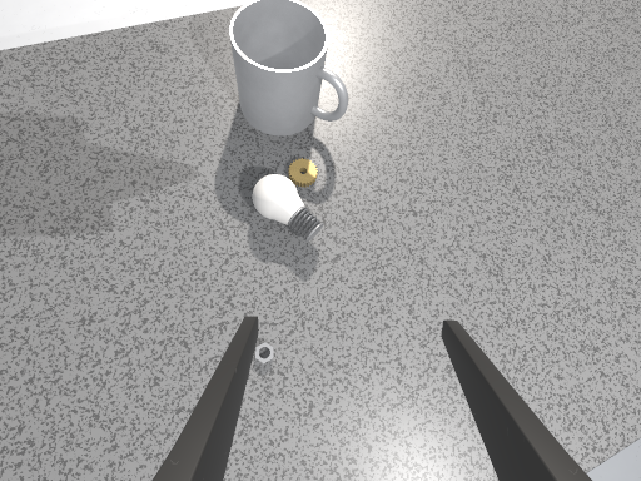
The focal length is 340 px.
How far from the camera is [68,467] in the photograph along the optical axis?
0.274 metres

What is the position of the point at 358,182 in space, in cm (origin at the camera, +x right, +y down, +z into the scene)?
(4.3, -6.5, 38.6)

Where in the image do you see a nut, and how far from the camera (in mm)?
(257, 352), 310 mm

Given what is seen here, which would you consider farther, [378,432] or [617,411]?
[617,411]

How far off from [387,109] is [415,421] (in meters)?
0.344

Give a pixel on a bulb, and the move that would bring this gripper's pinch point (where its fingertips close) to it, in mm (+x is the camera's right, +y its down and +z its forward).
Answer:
(284, 206), offset (-44, -62, 206)

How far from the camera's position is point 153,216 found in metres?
0.346

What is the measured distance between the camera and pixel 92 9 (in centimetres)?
123.9

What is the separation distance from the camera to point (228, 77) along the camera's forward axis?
1.342 ft

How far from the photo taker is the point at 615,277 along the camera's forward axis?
388 millimetres

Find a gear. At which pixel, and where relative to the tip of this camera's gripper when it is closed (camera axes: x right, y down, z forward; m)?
(301, 177), offset (-0.031, -0.098, 0.249)

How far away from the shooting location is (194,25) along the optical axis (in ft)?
1.400

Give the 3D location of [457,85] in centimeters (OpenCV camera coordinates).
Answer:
(17.9, -20.2, 44.8)

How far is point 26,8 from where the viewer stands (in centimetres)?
120.8

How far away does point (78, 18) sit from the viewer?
48.05 inches

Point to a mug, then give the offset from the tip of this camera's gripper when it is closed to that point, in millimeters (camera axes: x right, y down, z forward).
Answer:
(282, 46), offset (-53, -245, 263)

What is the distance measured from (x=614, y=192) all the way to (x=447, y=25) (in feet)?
1.013

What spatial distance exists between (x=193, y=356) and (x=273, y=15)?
13.38 inches

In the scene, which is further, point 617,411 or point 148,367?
point 617,411

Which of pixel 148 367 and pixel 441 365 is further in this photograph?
pixel 441 365

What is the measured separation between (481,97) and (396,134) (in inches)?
5.39
